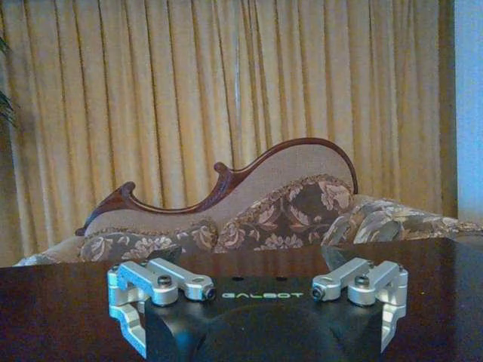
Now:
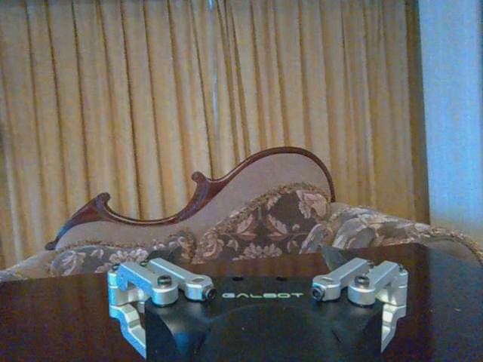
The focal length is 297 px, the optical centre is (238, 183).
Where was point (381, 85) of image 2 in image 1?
[409, 74]
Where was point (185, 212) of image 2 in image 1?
[207, 201]
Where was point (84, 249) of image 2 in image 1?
[111, 235]
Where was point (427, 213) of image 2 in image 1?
[455, 207]
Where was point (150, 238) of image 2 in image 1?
[174, 227]
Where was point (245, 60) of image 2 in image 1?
[268, 50]
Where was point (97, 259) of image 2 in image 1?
[124, 246]
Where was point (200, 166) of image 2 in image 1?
[222, 156]
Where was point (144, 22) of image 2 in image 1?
[167, 12]
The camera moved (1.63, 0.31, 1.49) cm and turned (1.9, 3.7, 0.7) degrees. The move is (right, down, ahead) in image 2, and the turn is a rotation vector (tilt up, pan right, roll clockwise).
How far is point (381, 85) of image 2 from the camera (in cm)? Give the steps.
Same point in image 1: (409, 74)
Lens distortion: small
With the camera's turn undone = (409, 74) rotated by (-1.9, -3.7, -0.7) degrees = (381, 87)
Shift in y = 87 - 85 = 2 px, too small to triangulate
Estimated depth ≈ 235.7 cm
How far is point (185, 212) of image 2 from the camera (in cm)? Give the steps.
Same point in image 1: (207, 201)
Lens distortion: small
With the camera's turn undone = (207, 201) rotated by (-1.9, -3.7, -0.7) degrees = (188, 212)
Shift in x = 188 - 185 = 3 px, too small to triangulate
Estimated depth ≈ 175.4 cm
